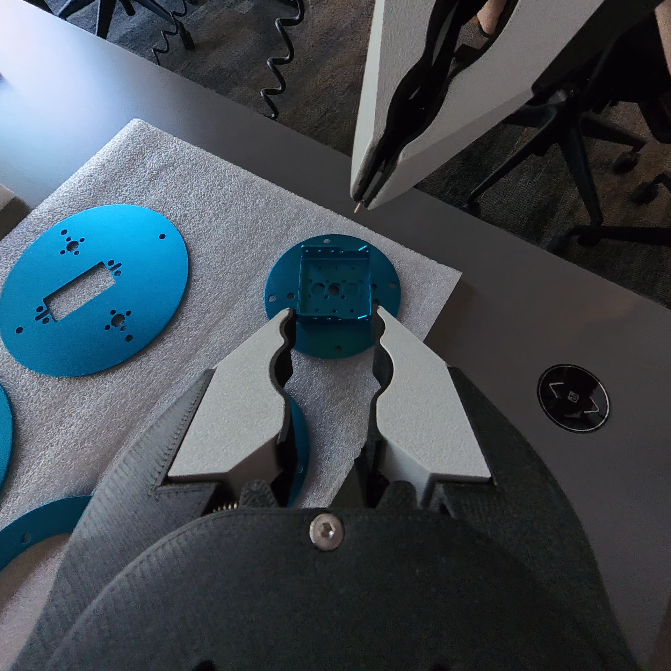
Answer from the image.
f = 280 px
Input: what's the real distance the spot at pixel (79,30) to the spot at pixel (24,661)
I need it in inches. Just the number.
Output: 18.2
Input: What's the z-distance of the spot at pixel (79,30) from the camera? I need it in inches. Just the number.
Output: 10.8
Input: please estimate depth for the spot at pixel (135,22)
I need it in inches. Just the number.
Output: 57.8
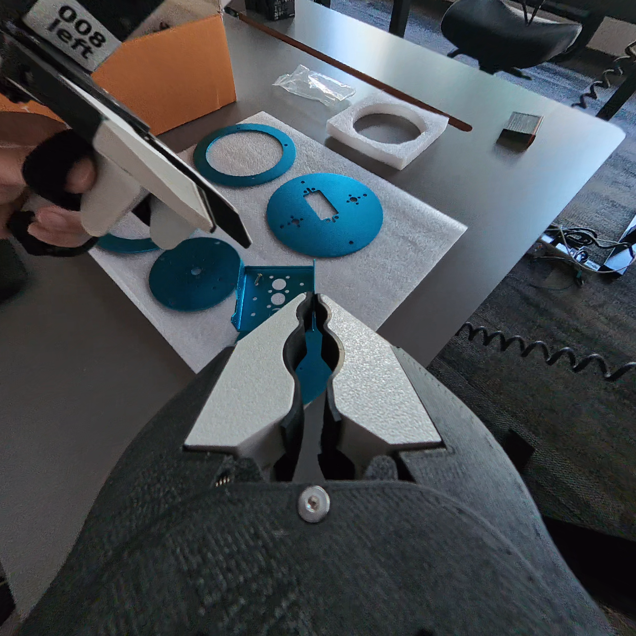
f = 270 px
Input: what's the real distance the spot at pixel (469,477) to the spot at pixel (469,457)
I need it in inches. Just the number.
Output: 0.2
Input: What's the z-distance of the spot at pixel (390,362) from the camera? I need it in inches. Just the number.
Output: 3.5
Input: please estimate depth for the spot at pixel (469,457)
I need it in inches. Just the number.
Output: 2.4
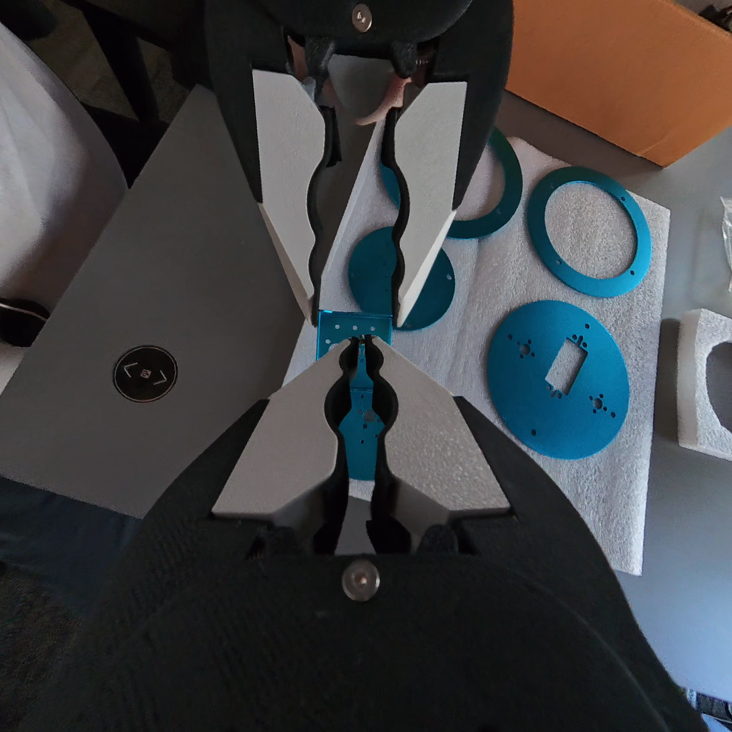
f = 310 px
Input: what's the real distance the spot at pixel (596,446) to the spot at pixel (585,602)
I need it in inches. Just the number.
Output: 8.7
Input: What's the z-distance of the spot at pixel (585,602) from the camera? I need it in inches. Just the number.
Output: 2.0
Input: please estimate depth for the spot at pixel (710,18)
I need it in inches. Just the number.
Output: 9.7
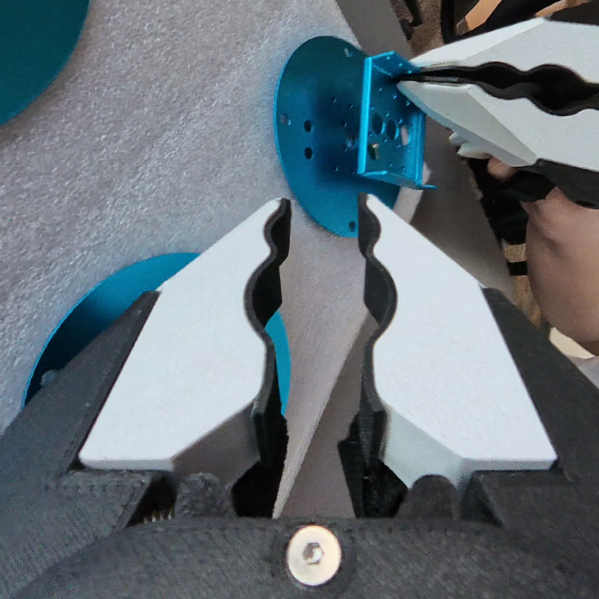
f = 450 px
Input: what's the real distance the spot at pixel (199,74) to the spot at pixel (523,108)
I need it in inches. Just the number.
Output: 4.9
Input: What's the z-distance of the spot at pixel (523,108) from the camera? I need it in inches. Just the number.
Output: 6.5
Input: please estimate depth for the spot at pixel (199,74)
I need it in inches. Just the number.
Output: 5.1
